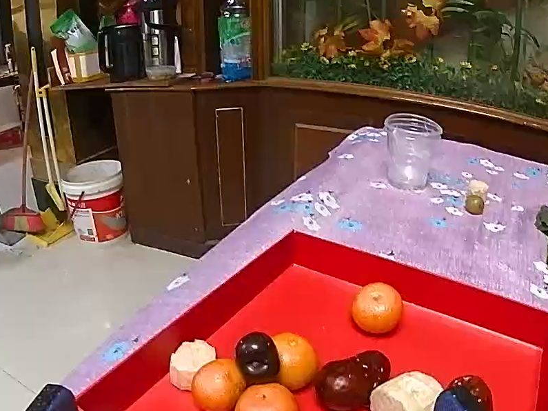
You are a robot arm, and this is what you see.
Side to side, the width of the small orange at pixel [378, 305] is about 36mm.
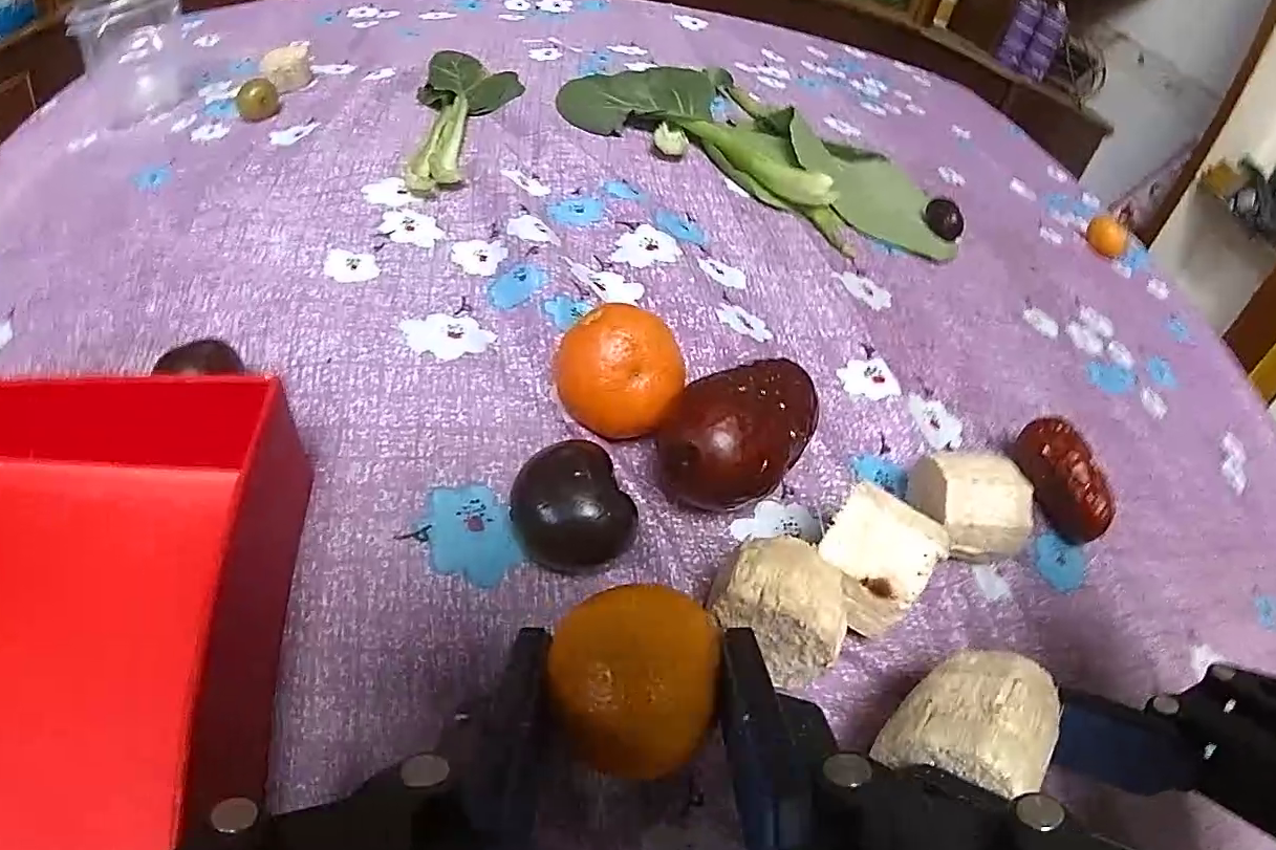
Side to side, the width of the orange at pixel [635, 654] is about 28mm.
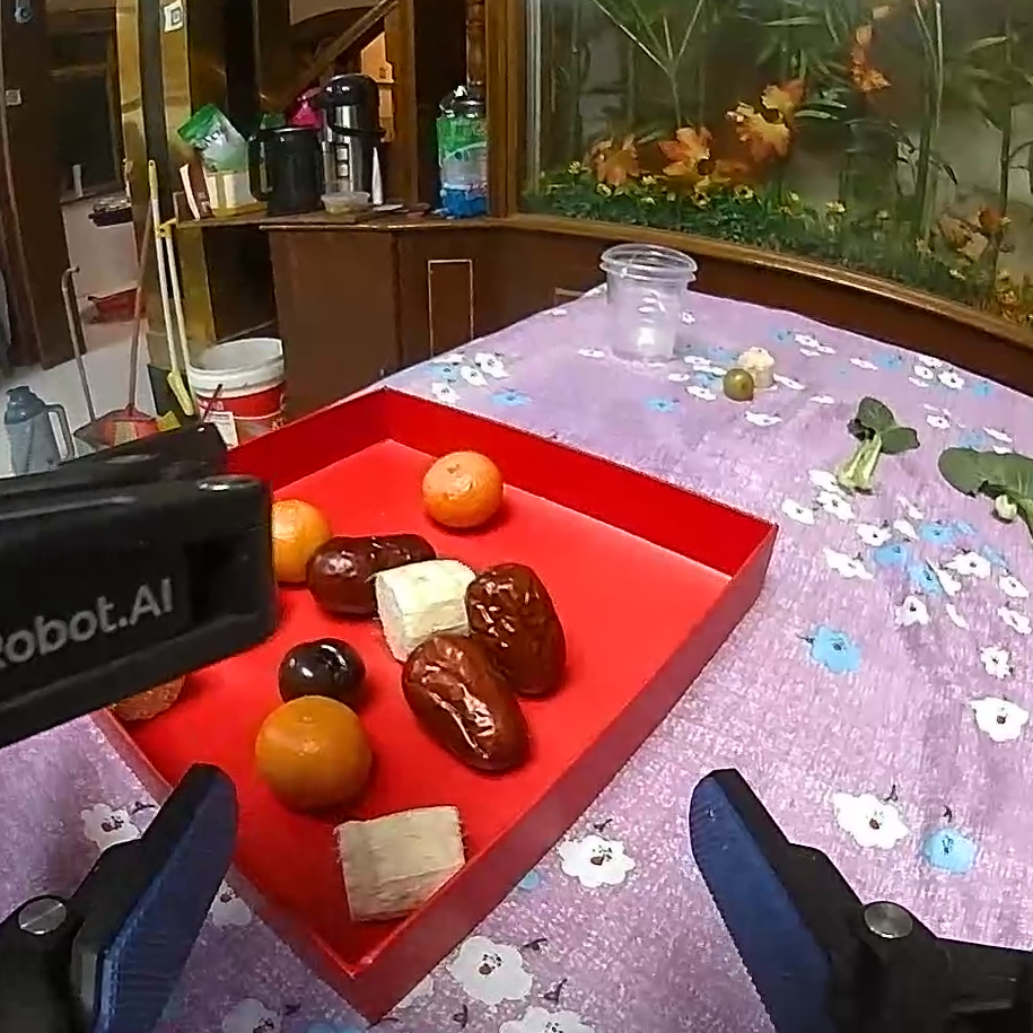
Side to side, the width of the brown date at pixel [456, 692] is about 29mm.
